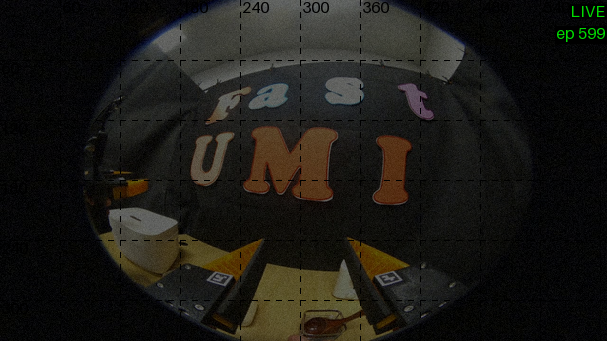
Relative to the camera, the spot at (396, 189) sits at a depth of 51 centimeters.
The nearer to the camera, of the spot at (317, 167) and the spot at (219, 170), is the spot at (317, 167).
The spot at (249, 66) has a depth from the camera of 88 centimeters.
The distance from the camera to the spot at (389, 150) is 53 centimeters.
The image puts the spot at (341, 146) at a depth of 57 centimeters.
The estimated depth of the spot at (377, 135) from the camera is 55 centimeters.
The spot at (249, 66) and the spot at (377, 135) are 116 centimeters apart.
